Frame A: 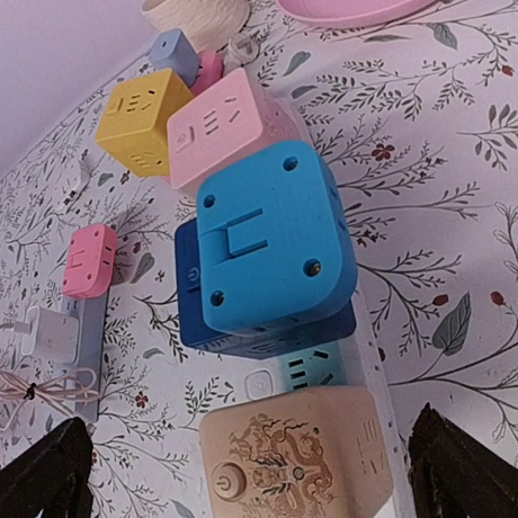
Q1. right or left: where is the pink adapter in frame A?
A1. left

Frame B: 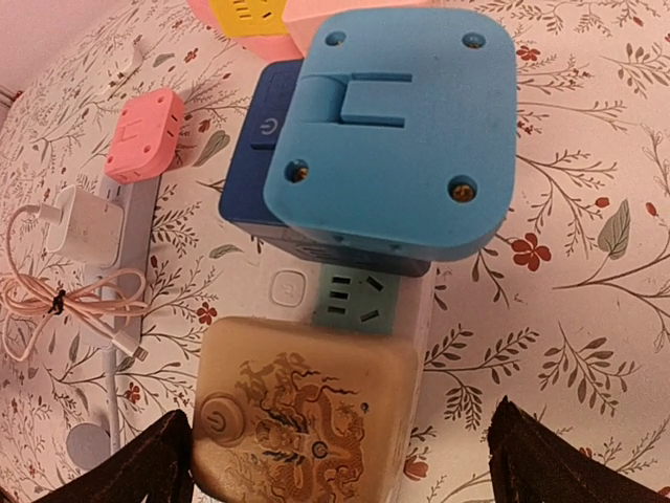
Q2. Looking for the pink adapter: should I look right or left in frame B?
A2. left

